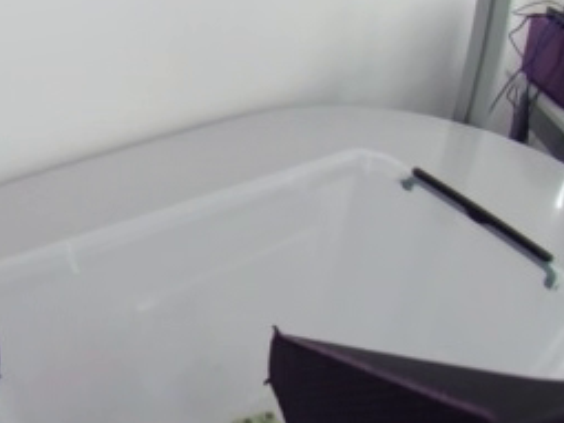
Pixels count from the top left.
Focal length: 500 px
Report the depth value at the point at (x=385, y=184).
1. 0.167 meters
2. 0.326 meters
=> 2. 0.326 meters
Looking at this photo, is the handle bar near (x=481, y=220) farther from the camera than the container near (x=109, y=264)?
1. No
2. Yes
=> 2. Yes
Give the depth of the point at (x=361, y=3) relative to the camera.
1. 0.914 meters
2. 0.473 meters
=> 1. 0.914 meters
